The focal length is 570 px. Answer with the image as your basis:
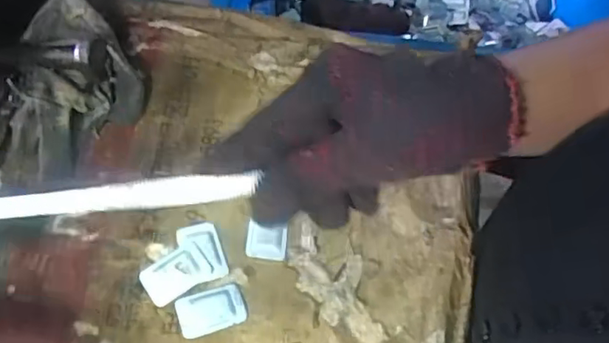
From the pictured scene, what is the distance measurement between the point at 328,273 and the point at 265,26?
217mm

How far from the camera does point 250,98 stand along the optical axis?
453 mm

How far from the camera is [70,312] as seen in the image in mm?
338

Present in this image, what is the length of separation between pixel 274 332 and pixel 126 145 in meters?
0.168

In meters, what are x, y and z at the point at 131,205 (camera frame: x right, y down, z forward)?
(-0.091, 0.018, 0.295)

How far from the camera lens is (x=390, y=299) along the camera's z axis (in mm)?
373

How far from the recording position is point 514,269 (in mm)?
292

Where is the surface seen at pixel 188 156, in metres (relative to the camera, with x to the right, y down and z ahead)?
(-0.084, -0.011, 0.410)

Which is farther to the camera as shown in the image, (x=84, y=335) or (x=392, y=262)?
(x=392, y=262)

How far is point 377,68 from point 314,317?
161mm

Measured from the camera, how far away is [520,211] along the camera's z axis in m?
0.310

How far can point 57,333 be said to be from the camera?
331 mm

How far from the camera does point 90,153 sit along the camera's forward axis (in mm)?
392

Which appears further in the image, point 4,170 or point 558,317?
point 4,170

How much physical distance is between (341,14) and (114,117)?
0.376 m

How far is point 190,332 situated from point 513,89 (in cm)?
22.9

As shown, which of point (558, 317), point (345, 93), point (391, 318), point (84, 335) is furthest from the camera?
point (391, 318)

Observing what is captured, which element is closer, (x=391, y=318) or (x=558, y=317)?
(x=558, y=317)

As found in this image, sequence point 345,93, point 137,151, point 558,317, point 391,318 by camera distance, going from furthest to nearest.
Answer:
point 137,151 > point 391,318 > point 345,93 > point 558,317

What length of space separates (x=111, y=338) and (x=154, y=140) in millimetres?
144

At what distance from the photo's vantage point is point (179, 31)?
0.457 m

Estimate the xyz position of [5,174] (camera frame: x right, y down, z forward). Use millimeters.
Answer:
(-206, 2, 386)

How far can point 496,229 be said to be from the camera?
0.321 meters
